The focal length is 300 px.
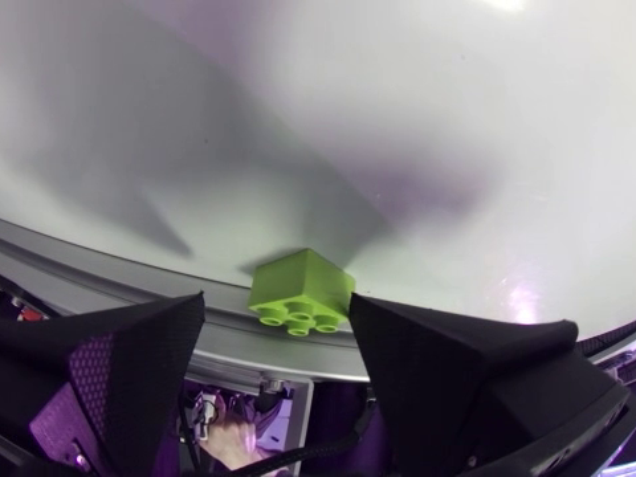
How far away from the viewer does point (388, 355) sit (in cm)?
8.8

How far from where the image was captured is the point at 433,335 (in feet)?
0.220

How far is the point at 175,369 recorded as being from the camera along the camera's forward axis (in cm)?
8.7

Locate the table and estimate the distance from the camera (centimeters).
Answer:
[400,119], 6.3 centimeters

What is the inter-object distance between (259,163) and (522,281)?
0.440ft

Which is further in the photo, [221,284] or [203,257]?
[221,284]

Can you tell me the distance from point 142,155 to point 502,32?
9.9 cm

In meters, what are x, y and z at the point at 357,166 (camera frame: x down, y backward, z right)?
(-0.019, -0.077, 0.010)

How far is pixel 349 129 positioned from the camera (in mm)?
67

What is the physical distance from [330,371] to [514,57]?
0.142m

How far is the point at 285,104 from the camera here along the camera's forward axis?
6.2 cm

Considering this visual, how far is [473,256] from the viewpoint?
10.9 cm

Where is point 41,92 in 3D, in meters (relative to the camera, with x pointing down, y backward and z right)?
(-0.044, -0.053, -0.081)

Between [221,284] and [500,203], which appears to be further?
[221,284]

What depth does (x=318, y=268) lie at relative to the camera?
11.3cm

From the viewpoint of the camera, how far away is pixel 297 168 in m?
0.079

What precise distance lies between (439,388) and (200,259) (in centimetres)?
11.0

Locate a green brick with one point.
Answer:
(296, 281)
